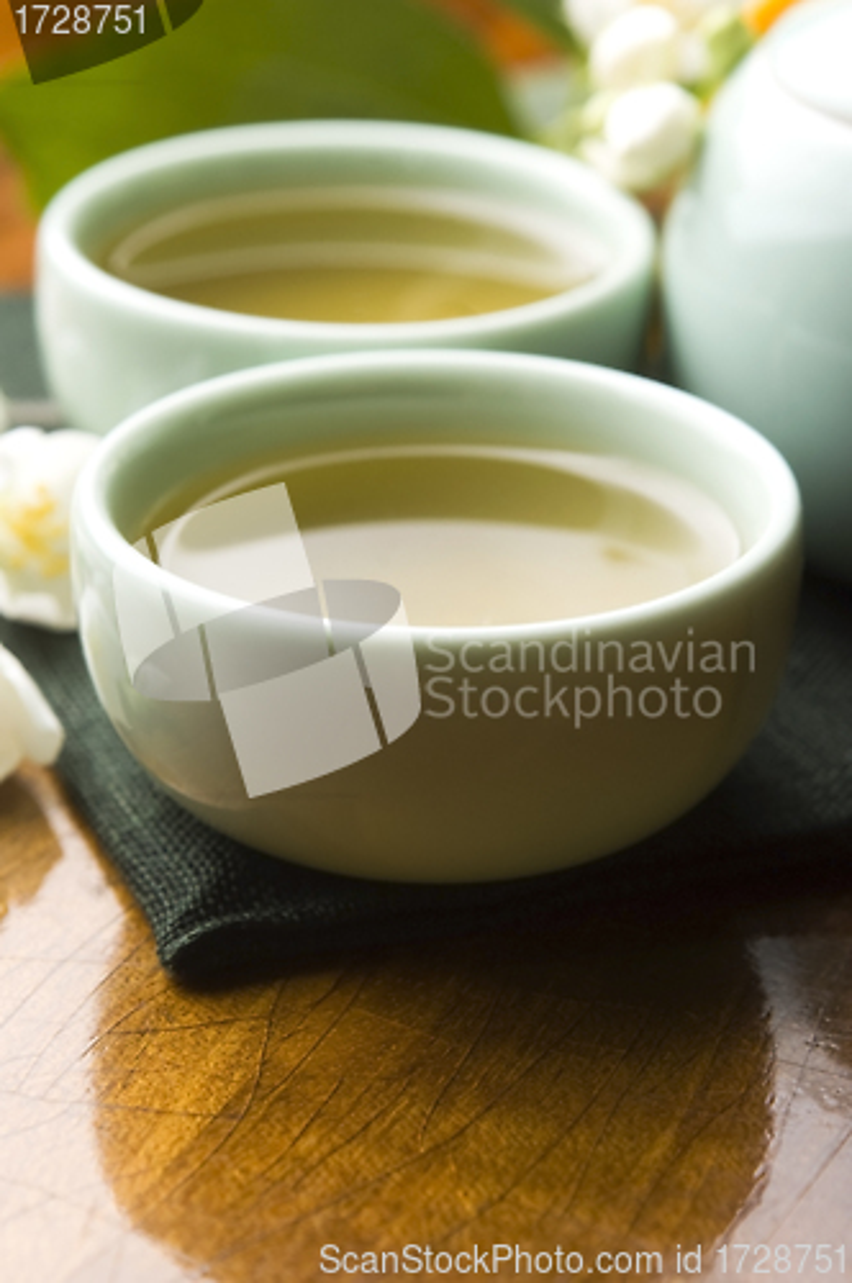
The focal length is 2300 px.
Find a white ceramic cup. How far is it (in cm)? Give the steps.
Pixel: (452, 758)
Edges: (78, 594), (781, 655)
Span in the image = √((781 - 78)² + (655 - 594)²) = 706 px
Real span ≈ 7.5 cm
Depth = focal length · real span / span in the image = 2300 · 7.5 / 706 = 24.4 cm
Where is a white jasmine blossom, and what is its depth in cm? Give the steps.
Pixel: (645, 137)
Edges: (604, 173), (691, 96)
Span in the image = √((691 - 604)² + (173 - 96)²) = 116 px
Real span ≈ 1.6 cm
Depth = focal length · real span / span in the image = 2300 · 1.6 / 116 = 31.7 cm
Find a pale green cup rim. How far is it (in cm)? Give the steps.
Pixel: (458, 370)
Edges: (98, 447), (796, 488)
Span in the image = √((796 - 98)² + (488 - 447)²) = 699 px
Real span ≈ 8.2 cm
Depth = focal length · real span / span in the image = 2300 · 8.2 / 699 = 27.0 cm
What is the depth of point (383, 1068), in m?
0.238
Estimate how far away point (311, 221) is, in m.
0.348
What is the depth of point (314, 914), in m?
0.249
